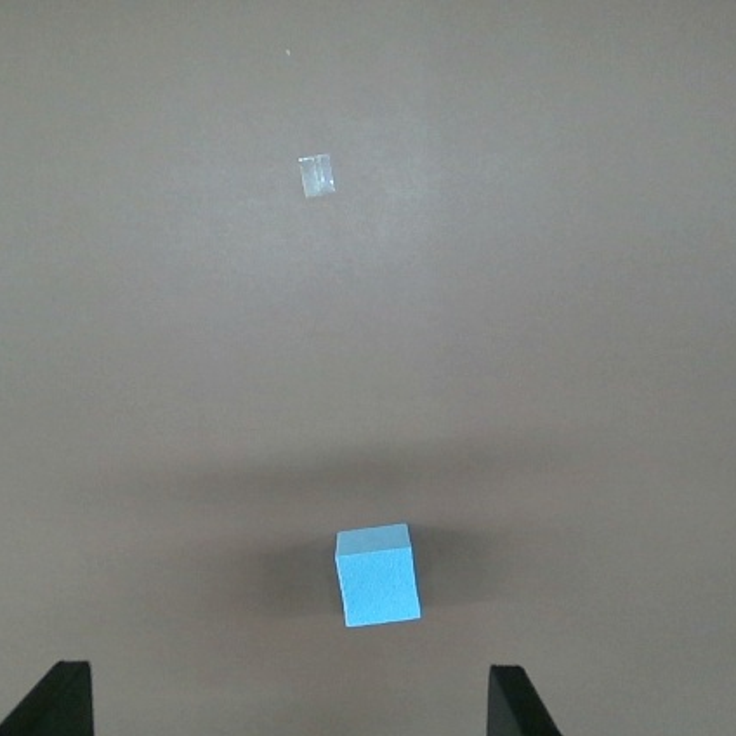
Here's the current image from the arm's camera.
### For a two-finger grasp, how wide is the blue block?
Around 5.9 cm, I'd say.

